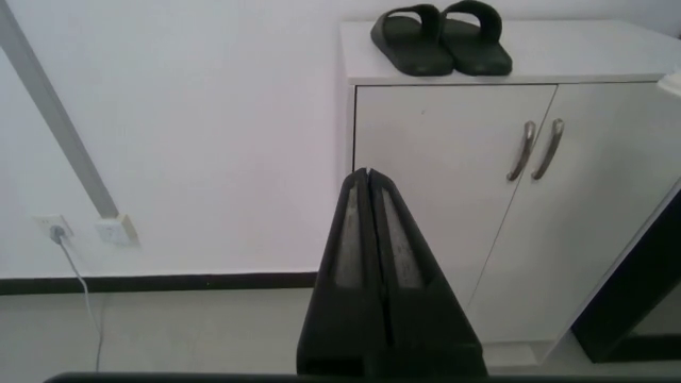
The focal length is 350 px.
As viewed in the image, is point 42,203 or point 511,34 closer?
point 511,34

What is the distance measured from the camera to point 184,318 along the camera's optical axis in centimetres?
79.5

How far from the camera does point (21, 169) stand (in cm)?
62.2

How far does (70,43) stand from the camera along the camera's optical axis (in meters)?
0.503

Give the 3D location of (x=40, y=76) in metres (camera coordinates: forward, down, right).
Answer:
(0.522, -0.184, -0.448)

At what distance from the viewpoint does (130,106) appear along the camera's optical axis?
56.4 cm

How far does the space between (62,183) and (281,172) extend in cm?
41.0

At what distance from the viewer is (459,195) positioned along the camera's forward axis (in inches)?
16.55

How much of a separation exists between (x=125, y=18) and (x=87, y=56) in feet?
0.292

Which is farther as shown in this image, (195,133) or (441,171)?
(195,133)

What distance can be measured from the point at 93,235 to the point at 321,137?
532 mm

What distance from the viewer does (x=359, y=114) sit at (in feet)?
1.125

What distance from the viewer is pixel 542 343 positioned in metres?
0.721

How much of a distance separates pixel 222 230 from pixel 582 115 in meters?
0.645

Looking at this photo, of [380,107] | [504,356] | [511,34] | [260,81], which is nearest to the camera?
[380,107]

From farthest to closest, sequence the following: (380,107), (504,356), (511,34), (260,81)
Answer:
1. (504,356)
2. (260,81)
3. (511,34)
4. (380,107)

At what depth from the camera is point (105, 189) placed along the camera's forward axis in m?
0.655

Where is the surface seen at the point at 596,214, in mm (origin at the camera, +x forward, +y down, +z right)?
(457, 24, 349)

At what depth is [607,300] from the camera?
2.180 feet

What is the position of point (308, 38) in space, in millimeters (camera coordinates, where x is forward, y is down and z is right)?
(518, -237, -42)

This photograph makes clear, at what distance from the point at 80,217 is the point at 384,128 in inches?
26.40

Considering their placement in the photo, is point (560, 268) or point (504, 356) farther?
point (504, 356)

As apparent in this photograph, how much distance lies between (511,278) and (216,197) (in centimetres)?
54.4
